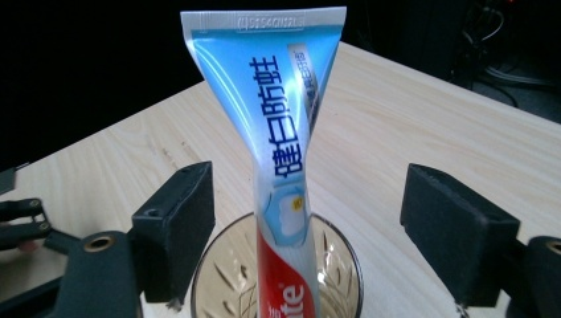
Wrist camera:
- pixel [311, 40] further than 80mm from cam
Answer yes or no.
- Yes.
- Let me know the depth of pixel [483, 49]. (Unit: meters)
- Maybe 1.287m.
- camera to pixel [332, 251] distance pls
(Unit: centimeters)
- It's roughly 14.7cm from the lens.
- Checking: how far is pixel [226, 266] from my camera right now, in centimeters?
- Depth: 15.7cm.
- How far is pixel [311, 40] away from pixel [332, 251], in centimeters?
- My estimate is 10.1cm.
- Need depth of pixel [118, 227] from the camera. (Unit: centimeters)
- Depth: 28.5cm.
